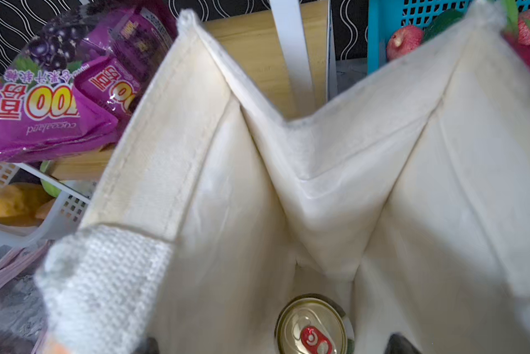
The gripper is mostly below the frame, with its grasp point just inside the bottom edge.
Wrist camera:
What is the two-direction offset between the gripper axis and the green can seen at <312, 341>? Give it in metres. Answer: Aligning the claw with the green can seen at <312, 341> in the gripper's own frame takes 0.032 m right and 0.103 m down.
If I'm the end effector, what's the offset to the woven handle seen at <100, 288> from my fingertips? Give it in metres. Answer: You'd move 0.053 m left, 0.024 m up and 0.004 m forward.
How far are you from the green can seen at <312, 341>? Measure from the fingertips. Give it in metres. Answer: The gap is 0.135 m.
